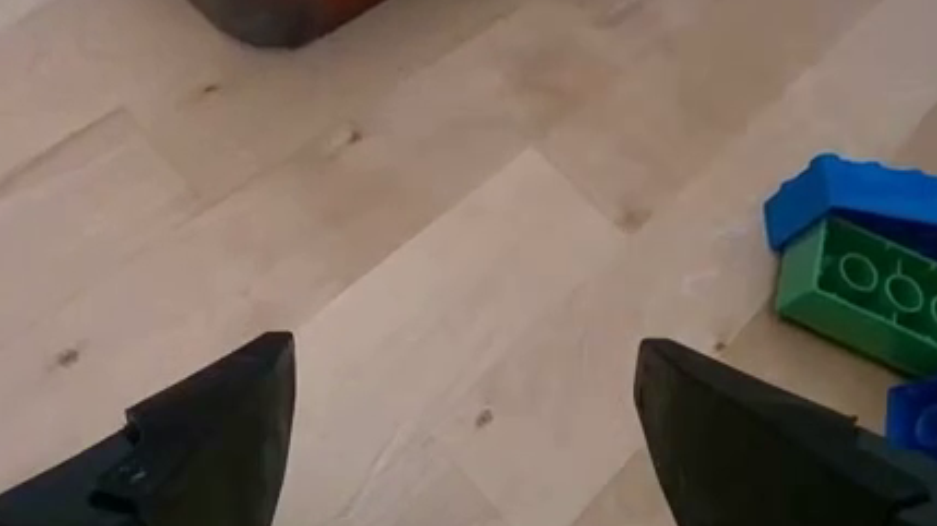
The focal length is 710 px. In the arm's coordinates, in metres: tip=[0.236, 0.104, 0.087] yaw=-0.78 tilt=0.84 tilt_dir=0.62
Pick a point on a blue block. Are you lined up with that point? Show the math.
Blue block: pixel (883, 204)
Where the gripper would land if it went straight down: (371, 487)
Error right in the picture ~ 0.164 m
Error up in the picture ~ 0.089 m
Picture right, in the arm's axes = (cos(yaw), sin(yaw)) = (cos(-0.78), sin(-0.78)) = (0.711, -0.703)
Picture up, in the arm's axes = (-sin(yaw), cos(yaw)) = (0.703, 0.711)
Move = error right * picture right + error up * picture up = 0.164 * (0.711, -0.703) + 0.089 * (0.703, 0.711) = (0.179, -0.052) m
Goal = tip + move = (0.236, 0.104) + (0.179, -0.052) = (0.415, 0.052) m
Length of the move = sqrt(0.179**2 + (-0.052)**2) = 0.186 m
Lined up (within 0.02 m)? 0.186 >= 0.02, so no
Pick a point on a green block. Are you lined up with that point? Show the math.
Green block: pixel (883, 293)
Where the gripper would land if it went straight down: (371, 487)
Error right in the picture ~ 0.164 m
Error up in the picture ~ 0.061 m
Picture right, in the arm's axes = (cos(yaw), sin(yaw)) = (cos(-0.78), sin(-0.78)) = (0.711, -0.703)
Picture up, in the arm's axes = (-sin(yaw), cos(yaw)) = (0.703, 0.711)
Move = error right * picture right + error up * picture up = 0.164 * (0.711, -0.703) + 0.061 * (0.703, 0.711) = (0.159, -0.072) m
Goal = tip + move = (0.236, 0.104) + (0.159, -0.072) = (0.395, 0.032) m
Length of the move = sqrt(0.159**2 + (-0.072)**2) = 0.175 m
Lined up (within 0.02 m)? 0.175 >= 0.02, so no
